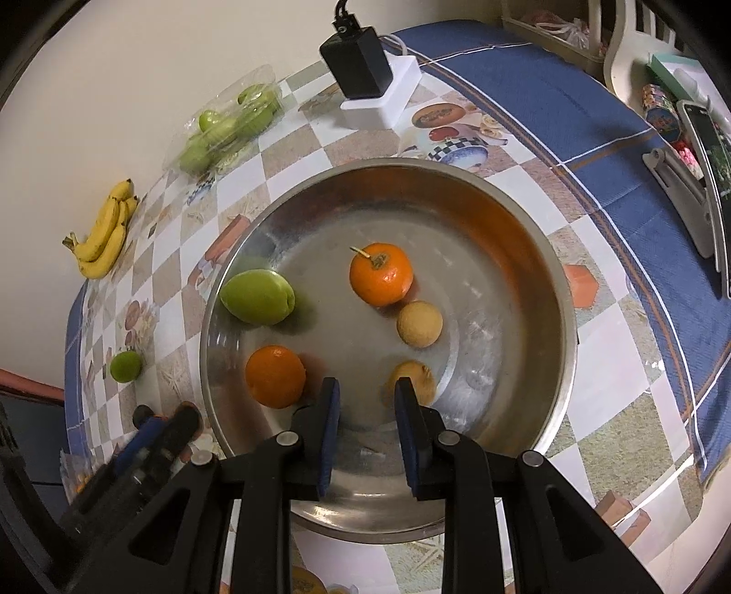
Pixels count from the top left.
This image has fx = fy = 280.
I'm wondering whether the small tan round fruit at (x=420, y=320) is less wide than 50 millimeters. yep
Which of the small tan round fruit at (x=420, y=320) and the white block is at the front, depth-wise? the small tan round fruit
